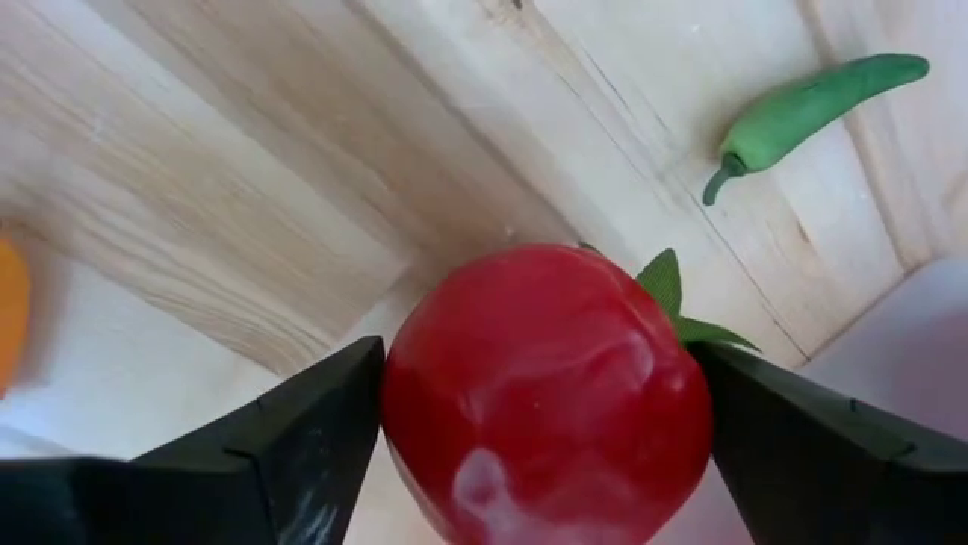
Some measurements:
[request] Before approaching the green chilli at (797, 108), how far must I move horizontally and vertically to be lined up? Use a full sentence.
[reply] To aim the arm at the green chilli at (797, 108), jog it 6.9cm right and 5.2cm up.
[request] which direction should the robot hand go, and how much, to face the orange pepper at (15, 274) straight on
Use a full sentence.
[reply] Before approaching the orange pepper at (15, 274), the arm must first move 10.1cm left and 2.3cm up.
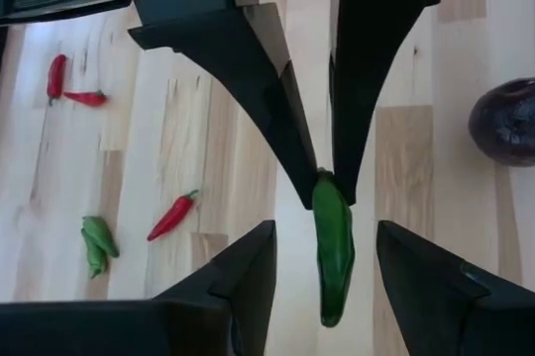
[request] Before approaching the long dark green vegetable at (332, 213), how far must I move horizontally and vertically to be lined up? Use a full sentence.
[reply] To aim the arm at the long dark green vegetable at (332, 213), jog it 0.2cm right and 0.8cm up.
